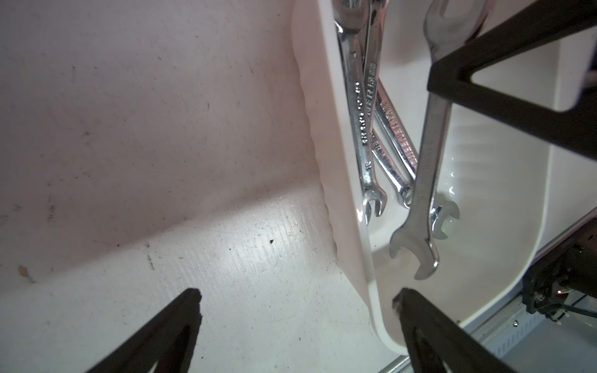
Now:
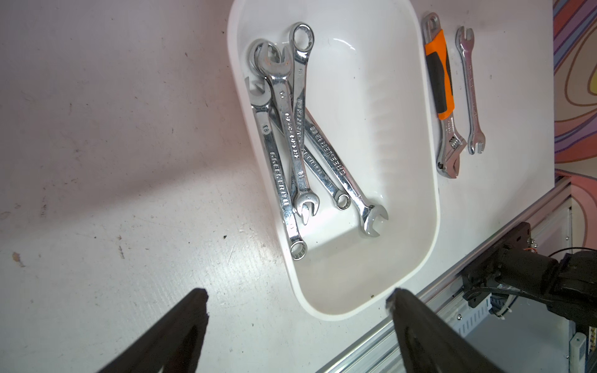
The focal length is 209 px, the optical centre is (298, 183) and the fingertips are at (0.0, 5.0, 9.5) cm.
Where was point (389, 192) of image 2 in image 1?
[463, 185]
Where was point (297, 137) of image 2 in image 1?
[366, 115]
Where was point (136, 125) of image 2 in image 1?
[161, 97]
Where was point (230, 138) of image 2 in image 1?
[280, 116]
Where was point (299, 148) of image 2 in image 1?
[368, 130]
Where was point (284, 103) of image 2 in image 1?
[354, 67]
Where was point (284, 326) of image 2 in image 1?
[333, 338]
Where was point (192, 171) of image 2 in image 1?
[233, 160]
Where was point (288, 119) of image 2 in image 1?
[358, 90]
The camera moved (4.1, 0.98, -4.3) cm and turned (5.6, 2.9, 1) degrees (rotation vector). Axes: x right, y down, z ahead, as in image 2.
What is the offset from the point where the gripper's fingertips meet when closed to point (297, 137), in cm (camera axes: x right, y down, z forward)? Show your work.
In image 1: (366, 115)
Lens distortion: small
Corrected for the turn = (366, 115) rotated by (-5.6, -2.9, -1) degrees = (352, 137)
Disparity in x = 352 - 297 = 55 px
Pixels from centre = 352 - 298 = 54 px
Depth = (focal length * move right - pixels from centre * move ahead) / disparity = (209 * 4.1 - 54 * (-4.3)) / 55 = (856.9 - (-232.2)) / 55 = 1089.1 / 55 = 19.8 cm
Right of the camera ~ -0.1 cm
Down from the camera ~ -4.1 cm
Offset = (right, down, depth) - fingertips = (-0.1, -4.1, 19.8) - (0.0, 5.0, 9.5) = (-0.1, -9.1, 10.3) cm
Between the fingers? no
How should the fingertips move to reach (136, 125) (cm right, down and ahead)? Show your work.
In image 1: (161, 97)
Lens distortion: small
Corrected for the turn = (161, 97) rotated by (-5.6, -2.9, -1) degrees = (149, 120)
Disparity in x = 149 - 136 = 13 px
Pixels from centre = 149 - 298 = -149 px
Depth = (focal length * move right - pixels from centre * move ahead) / disparity = (209 * 4.1 - (-149) * (-4.3)) / 13 = (856.9 - 640.7) / 13 = 216.2 / 13 = 16.6 cm
Right of the camera ~ -12.9 cm
Down from the camera ~ -4.4 cm
Offset = (right, down, depth) - fingertips = (-12.9, -4.4, 16.6) - (0.0, 5.0, 9.5) = (-12.9, -9.4, 7.1) cm
Between the fingers? no
